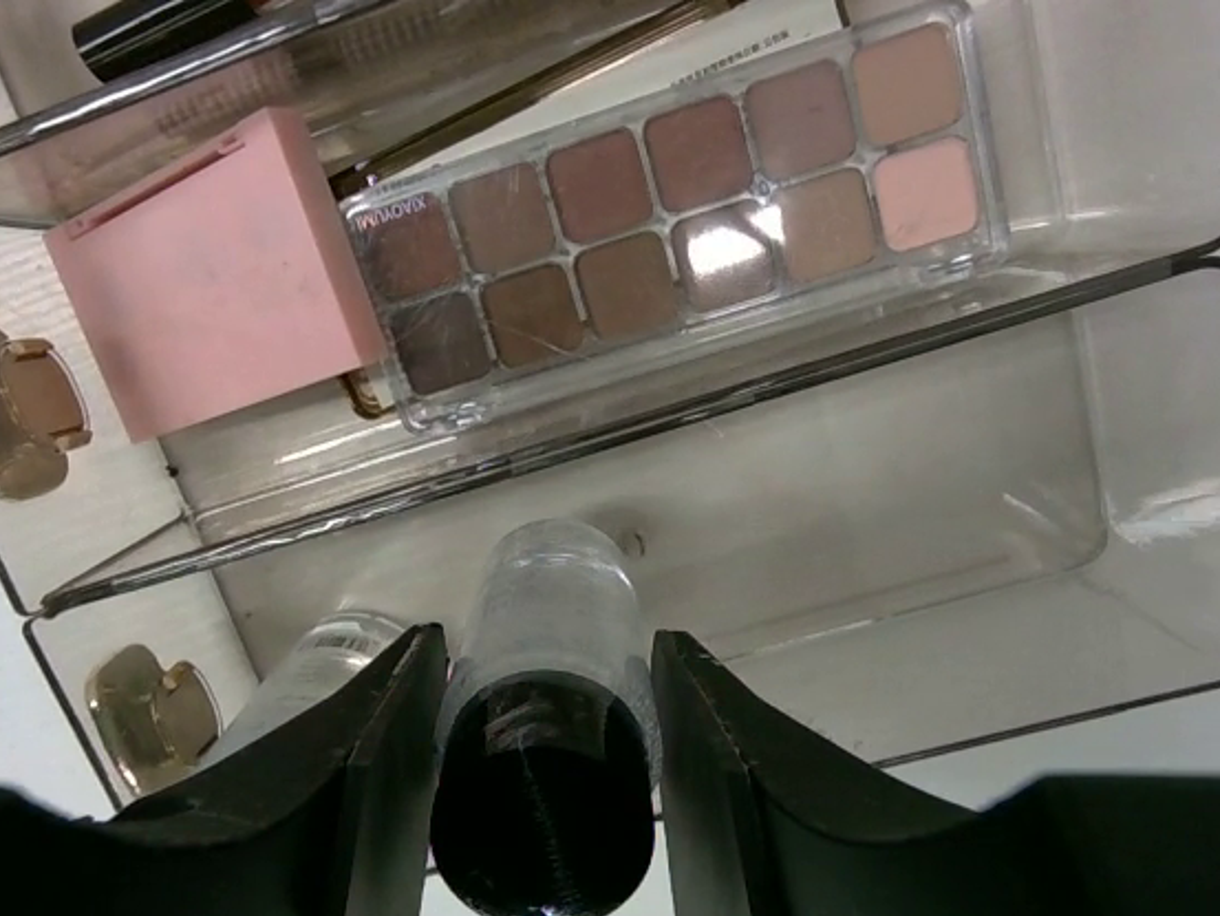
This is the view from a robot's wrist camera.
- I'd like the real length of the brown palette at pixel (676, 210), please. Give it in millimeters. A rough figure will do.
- About 125 mm.
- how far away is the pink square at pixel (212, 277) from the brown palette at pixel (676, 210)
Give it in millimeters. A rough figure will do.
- About 96 mm.
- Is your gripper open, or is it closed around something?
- Closed around an item
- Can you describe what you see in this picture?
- Dark gripper fingers hold a clear, rounded item with a black end over clear trays containing an eyeshadow palette, a pink box and other cosmetic-looking items.
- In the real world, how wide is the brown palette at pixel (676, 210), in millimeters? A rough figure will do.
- About 45 mm.
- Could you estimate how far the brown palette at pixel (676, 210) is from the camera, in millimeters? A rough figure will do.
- About 177 mm.
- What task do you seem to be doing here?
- Sorting cosmetics in clear trays
